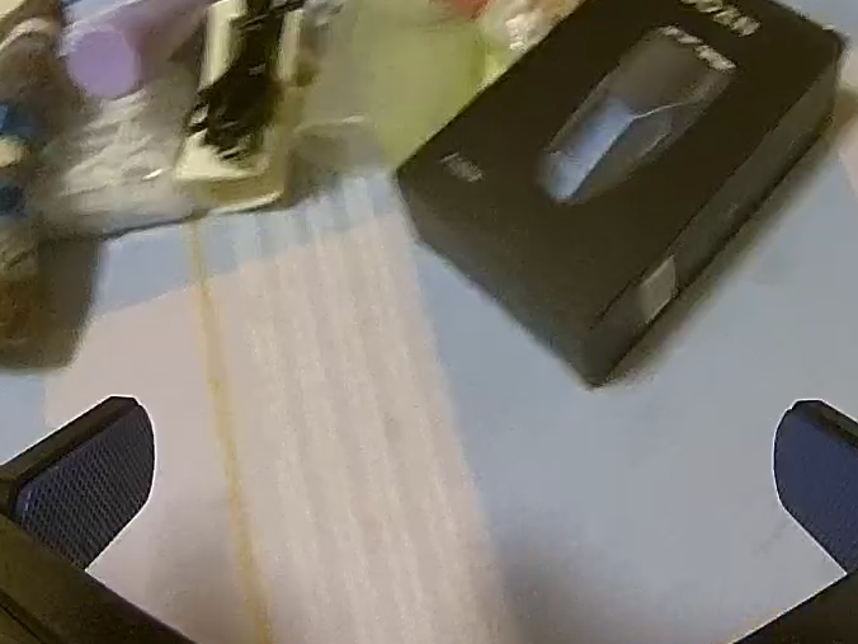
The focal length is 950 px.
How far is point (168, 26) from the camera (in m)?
0.332
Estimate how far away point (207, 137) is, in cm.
30.9
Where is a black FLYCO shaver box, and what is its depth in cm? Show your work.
Location: (618, 153)
Endpoints: (532, 50), (734, 230)
Size in pixels = √((734 − 532)² + (230 − 50)²) = 271 px
Real size ≈ 8.3 cm
Distance = focal length × real size / size in pixels = 950 × 8.3 / 271 = 29.1 cm
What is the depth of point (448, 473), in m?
0.278
